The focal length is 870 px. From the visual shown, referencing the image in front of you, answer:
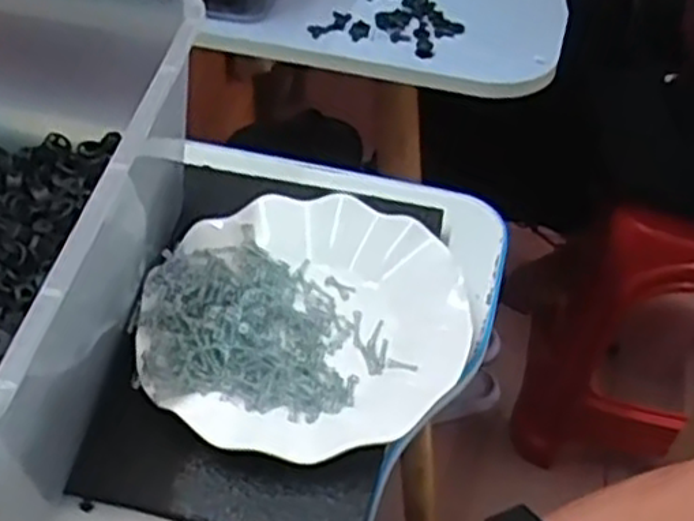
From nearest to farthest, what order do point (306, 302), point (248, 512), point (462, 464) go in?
1. point (248, 512)
2. point (306, 302)
3. point (462, 464)

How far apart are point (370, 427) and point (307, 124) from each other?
1042mm

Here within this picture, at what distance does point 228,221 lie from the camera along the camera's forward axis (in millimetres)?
550

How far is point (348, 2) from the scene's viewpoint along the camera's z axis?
2.199 ft

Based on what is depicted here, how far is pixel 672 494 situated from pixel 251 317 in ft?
0.784

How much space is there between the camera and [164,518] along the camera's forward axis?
446 millimetres

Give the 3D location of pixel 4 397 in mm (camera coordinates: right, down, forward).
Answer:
(-124, 49, 320)

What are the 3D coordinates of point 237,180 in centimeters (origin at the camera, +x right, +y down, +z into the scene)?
(-7.5, -5.5, 60.7)

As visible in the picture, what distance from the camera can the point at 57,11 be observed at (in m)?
0.648

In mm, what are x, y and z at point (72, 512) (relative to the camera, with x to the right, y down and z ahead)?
(-139, 128, 448)

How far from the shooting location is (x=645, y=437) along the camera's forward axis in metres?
1.075

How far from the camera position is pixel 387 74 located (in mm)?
616

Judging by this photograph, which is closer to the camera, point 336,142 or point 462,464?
point 462,464

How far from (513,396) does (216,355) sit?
89.2 centimetres

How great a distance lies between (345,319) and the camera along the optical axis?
1.682 feet

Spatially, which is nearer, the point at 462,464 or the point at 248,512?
the point at 248,512

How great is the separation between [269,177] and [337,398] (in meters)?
0.202

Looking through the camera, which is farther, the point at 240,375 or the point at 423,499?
the point at 423,499

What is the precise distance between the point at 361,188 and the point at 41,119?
26.5cm

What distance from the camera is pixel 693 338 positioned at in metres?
1.369

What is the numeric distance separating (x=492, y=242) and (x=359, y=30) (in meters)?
0.189

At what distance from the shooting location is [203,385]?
46.8 centimetres

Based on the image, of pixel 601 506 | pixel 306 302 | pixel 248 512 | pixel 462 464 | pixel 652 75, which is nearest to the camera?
pixel 601 506
